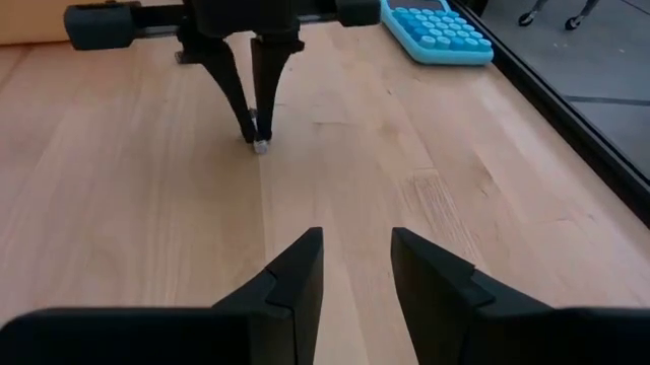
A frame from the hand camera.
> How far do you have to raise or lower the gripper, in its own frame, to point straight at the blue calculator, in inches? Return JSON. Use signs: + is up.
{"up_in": 3.0}
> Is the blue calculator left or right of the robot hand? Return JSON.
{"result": "right"}
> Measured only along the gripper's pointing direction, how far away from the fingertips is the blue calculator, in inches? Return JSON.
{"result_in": 12.0}
